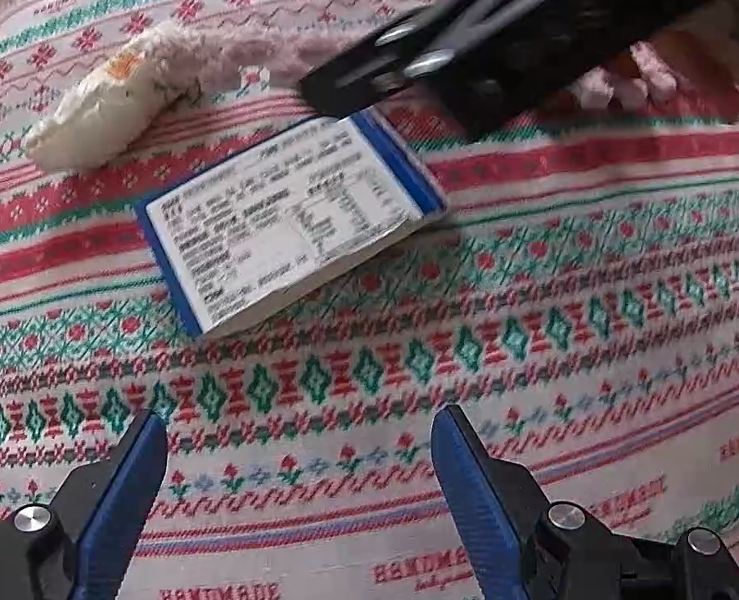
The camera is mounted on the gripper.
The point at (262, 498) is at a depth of 0.16 m.
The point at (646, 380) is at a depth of 0.18 m.
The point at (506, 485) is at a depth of 0.09 m.
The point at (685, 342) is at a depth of 0.18 m.
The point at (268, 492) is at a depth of 0.16 m.
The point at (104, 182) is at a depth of 0.19 m.
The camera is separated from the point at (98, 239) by 0.18 m.
